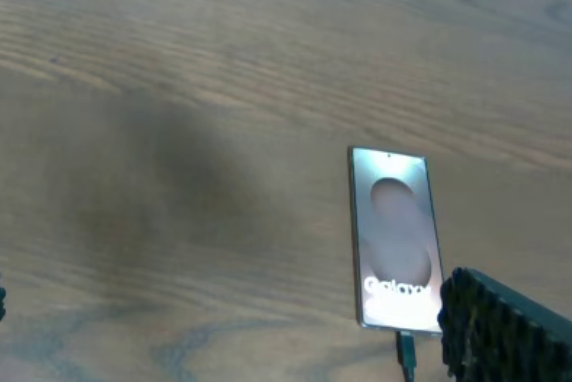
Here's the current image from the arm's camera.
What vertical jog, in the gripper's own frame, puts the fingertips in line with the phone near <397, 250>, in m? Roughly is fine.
0.20 down
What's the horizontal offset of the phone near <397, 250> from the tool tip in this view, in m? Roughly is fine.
0.15 right
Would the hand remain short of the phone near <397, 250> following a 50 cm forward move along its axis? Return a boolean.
False
